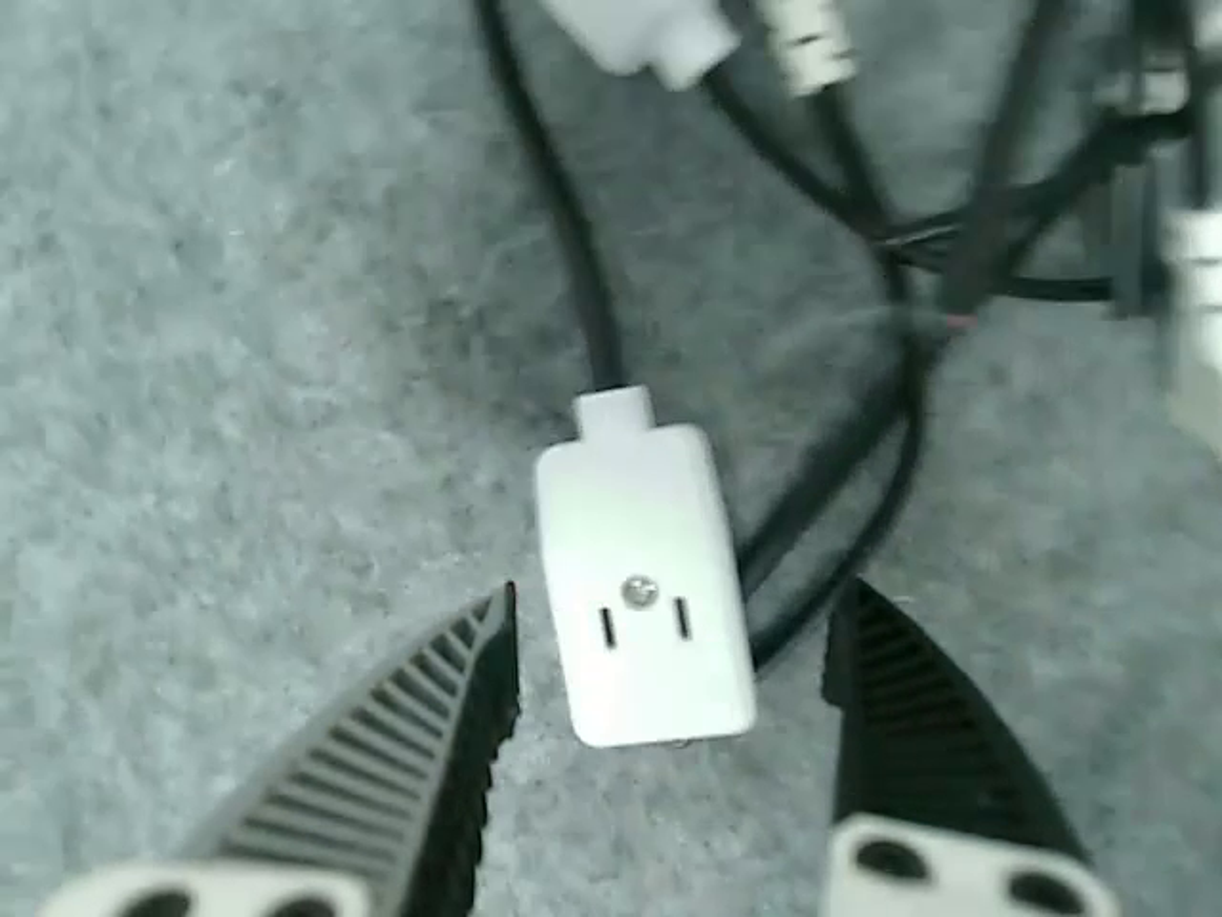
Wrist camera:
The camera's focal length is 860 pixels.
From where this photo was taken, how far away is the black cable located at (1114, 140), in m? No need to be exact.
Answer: roughly 0.14 m
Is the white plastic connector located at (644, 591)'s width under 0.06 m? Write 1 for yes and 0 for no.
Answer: 1
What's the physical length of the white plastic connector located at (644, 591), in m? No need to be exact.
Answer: roughly 0.06 m
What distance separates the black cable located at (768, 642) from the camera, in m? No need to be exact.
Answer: roughly 0.16 m
